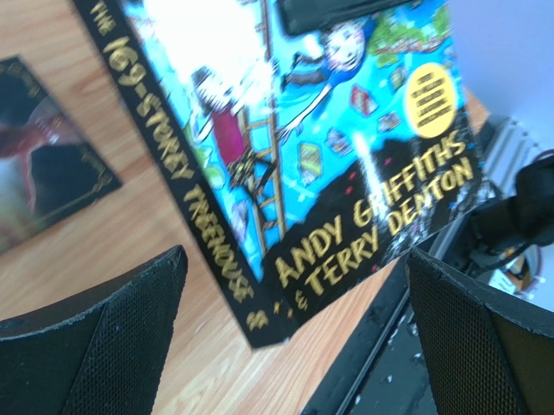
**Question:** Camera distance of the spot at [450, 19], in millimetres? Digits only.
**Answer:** 637

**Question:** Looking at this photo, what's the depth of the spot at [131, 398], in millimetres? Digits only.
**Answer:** 105

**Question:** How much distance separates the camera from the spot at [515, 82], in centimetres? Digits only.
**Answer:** 64.7

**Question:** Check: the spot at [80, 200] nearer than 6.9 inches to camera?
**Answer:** no

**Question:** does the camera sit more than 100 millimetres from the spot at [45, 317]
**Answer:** no

